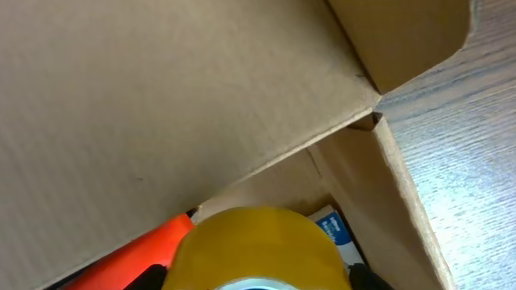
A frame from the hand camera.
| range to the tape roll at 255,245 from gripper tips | 1.0 in |
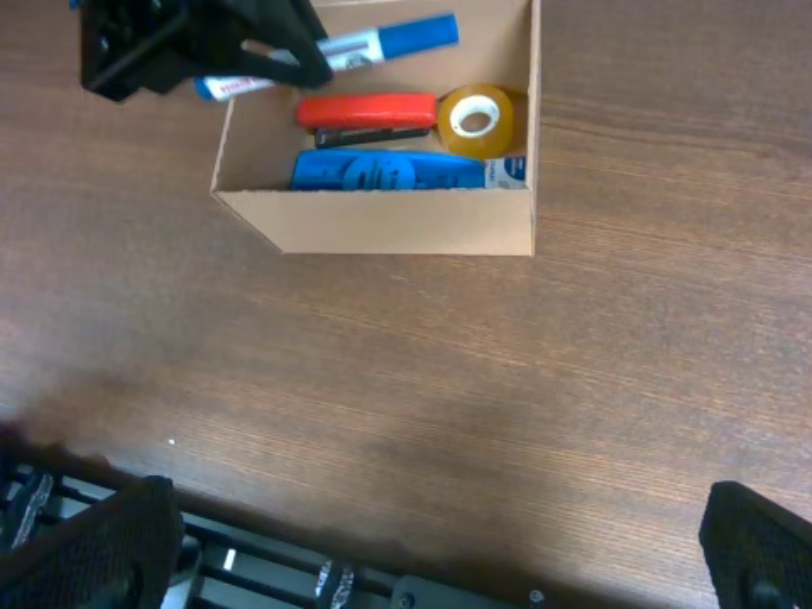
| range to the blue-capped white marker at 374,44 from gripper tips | 9.9 in |
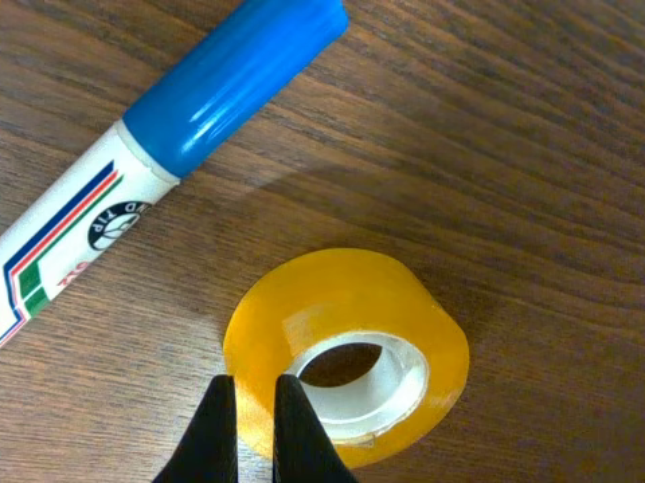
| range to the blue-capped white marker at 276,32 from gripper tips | 2.8 in |
